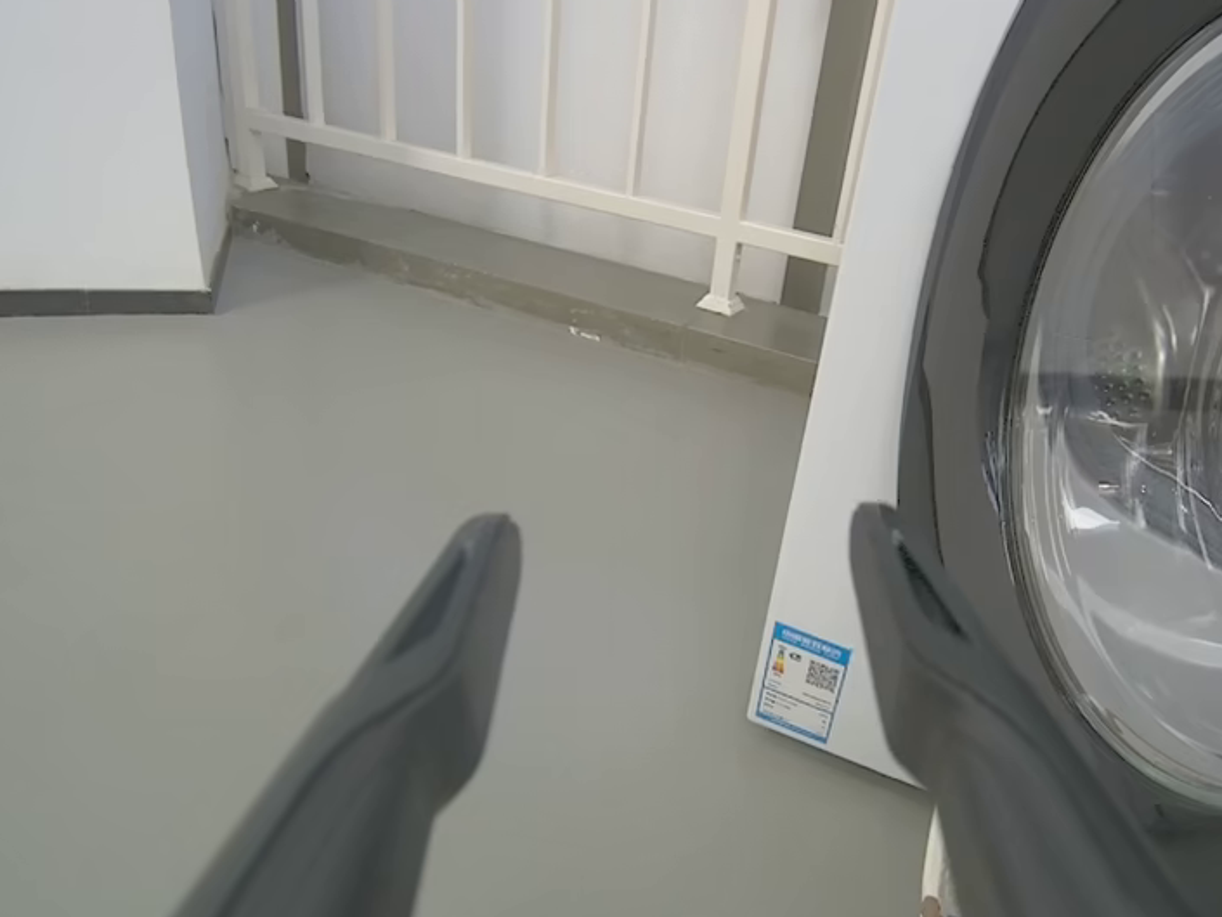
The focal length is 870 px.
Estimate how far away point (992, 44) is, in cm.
46.1
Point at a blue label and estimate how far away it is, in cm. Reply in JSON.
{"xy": [801, 680], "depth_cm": 67.0}
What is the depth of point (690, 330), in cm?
135.7
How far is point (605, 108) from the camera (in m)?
1.411
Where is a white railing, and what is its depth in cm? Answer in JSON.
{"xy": [640, 39], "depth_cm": 132.3}
